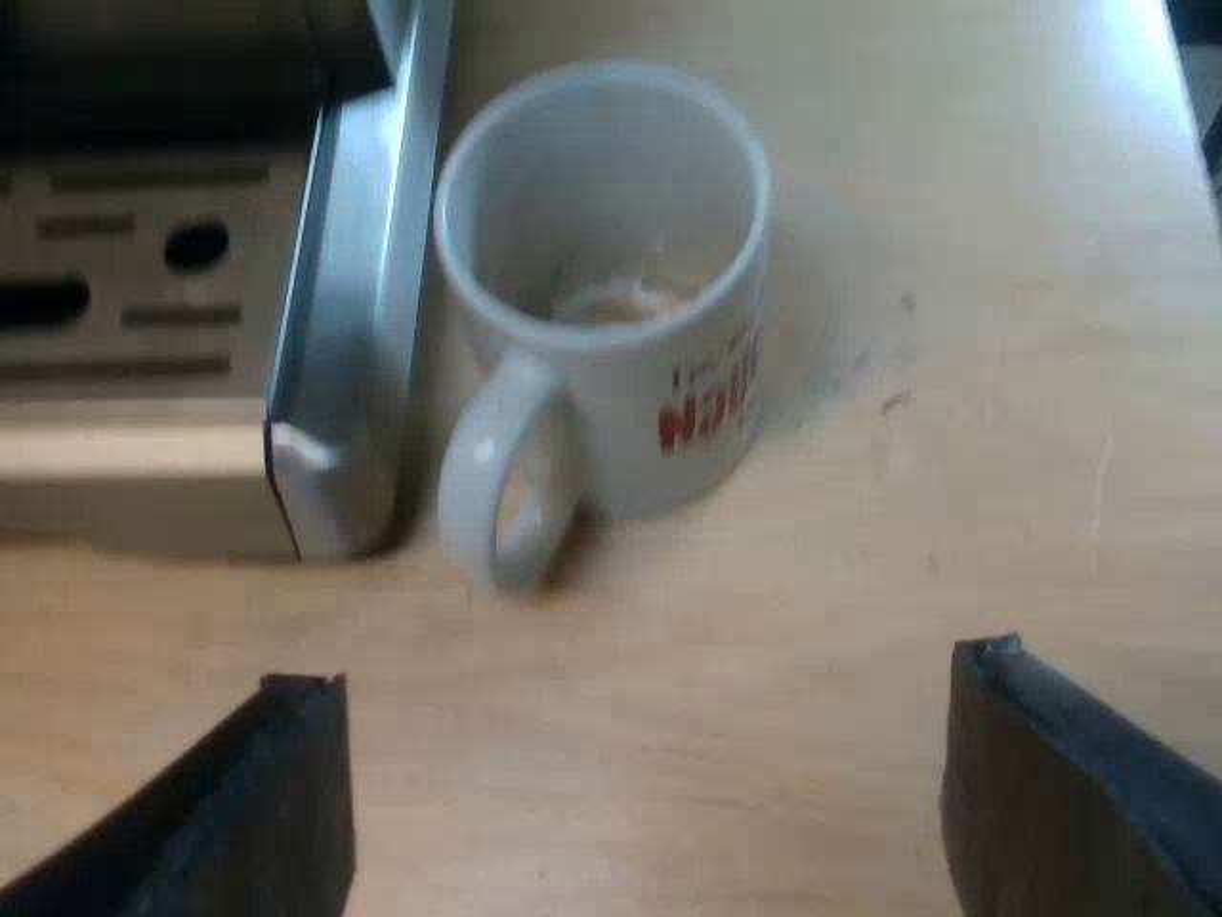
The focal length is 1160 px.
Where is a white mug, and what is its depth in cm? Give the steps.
Position in the image: (608, 172)
Opposite edges: (599, 64), (608, 516)
Apparent size = √((608 - 599)² + (516 - 64)²) = 452 px
True size ≈ 12.6 cm
Distance = focal length · true size / apparent size = 1160 · 12.6 / 452 = 32.3 cm
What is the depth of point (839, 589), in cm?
33.6
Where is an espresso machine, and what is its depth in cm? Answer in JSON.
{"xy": [218, 163], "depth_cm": 35.2}
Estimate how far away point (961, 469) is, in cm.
34.9
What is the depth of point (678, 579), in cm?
34.1
